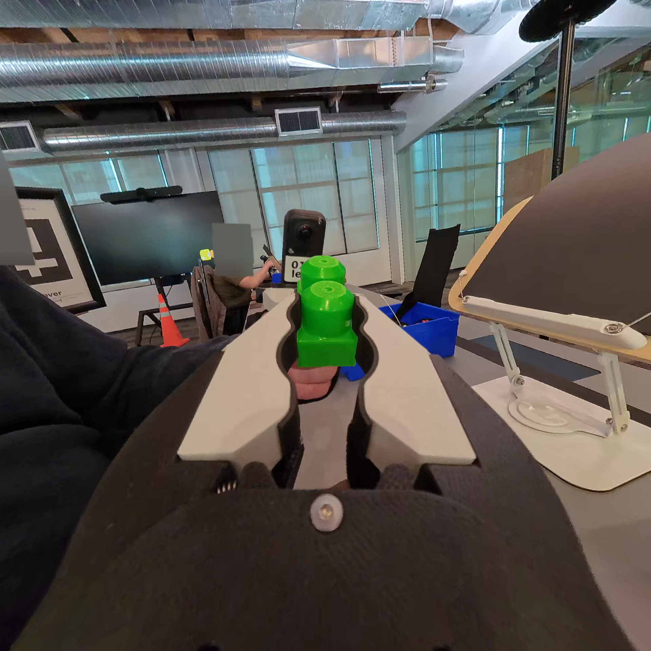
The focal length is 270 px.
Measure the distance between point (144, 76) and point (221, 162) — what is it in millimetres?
2084

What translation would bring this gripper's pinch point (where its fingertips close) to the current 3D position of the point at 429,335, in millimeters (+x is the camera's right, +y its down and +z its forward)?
(230, 37, 456)

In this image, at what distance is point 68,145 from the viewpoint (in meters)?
3.66

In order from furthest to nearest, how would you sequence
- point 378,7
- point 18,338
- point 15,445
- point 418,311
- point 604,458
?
1. point 378,7
2. point 418,311
3. point 604,458
4. point 18,338
5. point 15,445

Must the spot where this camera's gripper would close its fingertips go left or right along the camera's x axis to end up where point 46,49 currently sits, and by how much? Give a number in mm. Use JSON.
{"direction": "left", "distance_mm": 2435}

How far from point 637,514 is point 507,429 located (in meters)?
0.36

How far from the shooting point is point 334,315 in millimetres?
132

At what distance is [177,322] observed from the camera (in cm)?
480.7

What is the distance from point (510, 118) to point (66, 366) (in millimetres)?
6683

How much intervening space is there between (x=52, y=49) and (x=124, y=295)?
2899 millimetres

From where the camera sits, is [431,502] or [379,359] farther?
[379,359]

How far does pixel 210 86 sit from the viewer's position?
9.385 ft

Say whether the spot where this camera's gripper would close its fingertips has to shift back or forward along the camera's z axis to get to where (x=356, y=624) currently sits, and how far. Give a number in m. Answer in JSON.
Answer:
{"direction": "back", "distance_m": 0.114}

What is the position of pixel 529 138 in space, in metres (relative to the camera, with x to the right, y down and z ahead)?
(3.718, -3.409, 4.988)

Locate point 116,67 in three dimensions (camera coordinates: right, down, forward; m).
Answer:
(-1.925, -2.378, 2.519)

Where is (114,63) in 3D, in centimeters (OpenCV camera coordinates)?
(-191.7, -237.9, 248.4)

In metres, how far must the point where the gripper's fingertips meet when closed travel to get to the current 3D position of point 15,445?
0.31

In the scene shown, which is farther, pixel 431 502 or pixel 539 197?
pixel 539 197

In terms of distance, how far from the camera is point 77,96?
2714 mm

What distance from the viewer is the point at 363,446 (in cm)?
7.5

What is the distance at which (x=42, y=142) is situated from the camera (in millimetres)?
3559

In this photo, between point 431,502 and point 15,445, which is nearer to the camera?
point 431,502

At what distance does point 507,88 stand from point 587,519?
5370 millimetres

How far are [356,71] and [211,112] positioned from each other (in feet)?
7.85

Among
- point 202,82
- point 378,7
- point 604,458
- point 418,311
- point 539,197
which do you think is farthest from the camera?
point 202,82

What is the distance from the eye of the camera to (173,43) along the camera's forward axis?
254.4 cm

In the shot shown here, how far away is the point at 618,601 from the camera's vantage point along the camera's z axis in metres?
0.21
